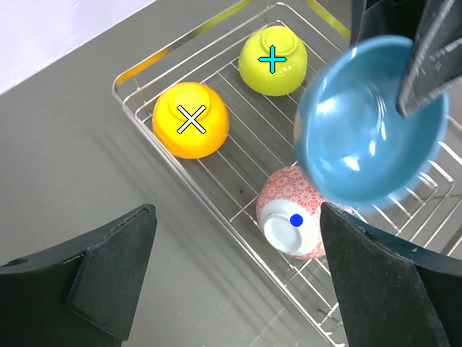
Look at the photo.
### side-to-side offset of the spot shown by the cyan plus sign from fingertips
5.1cm right, roughly.

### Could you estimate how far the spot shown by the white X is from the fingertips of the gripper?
Something like 23.2cm.

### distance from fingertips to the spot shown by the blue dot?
The gap is 16.3cm.

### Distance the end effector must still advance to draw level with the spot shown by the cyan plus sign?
I'd say 31.2cm.

